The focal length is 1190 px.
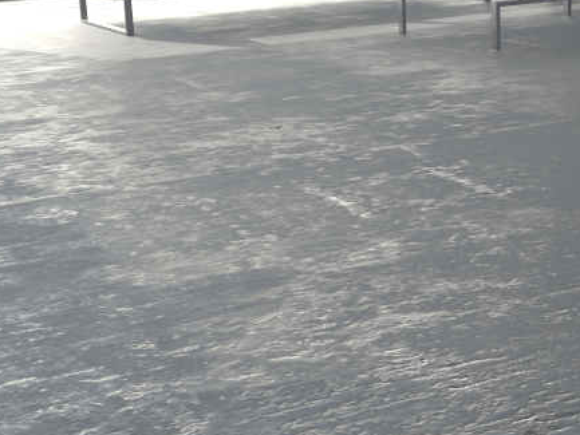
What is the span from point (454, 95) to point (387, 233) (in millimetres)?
1284

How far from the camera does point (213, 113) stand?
120 inches

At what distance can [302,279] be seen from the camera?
5.62ft

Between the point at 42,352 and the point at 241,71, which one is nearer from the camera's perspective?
the point at 42,352

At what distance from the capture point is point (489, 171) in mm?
2283

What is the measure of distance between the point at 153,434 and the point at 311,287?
48 cm

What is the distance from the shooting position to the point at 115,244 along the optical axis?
193 cm

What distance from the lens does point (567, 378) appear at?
4.35ft

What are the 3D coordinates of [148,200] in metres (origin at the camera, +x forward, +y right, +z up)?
(2.21, -0.26, 0.03)

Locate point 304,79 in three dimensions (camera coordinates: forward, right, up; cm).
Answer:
(352, 4, 41)

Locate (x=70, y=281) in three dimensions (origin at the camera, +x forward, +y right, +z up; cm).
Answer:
(175, -33, -10)

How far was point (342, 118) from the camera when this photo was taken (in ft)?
9.49

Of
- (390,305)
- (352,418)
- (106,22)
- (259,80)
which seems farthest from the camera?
(106,22)

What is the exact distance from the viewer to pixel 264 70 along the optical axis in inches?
148

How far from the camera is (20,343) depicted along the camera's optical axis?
1.52 metres

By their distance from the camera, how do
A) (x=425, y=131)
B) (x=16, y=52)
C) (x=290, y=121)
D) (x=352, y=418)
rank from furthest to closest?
1. (x=16, y=52)
2. (x=290, y=121)
3. (x=425, y=131)
4. (x=352, y=418)

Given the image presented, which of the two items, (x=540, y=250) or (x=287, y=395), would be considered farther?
(x=540, y=250)

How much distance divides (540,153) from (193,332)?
1.13 m

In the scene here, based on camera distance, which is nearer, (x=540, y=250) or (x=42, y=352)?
(x=42, y=352)

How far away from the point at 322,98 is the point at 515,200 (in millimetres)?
1192

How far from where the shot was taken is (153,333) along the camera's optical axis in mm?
1527

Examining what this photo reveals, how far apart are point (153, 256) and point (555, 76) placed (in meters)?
1.81

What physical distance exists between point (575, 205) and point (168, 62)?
229cm
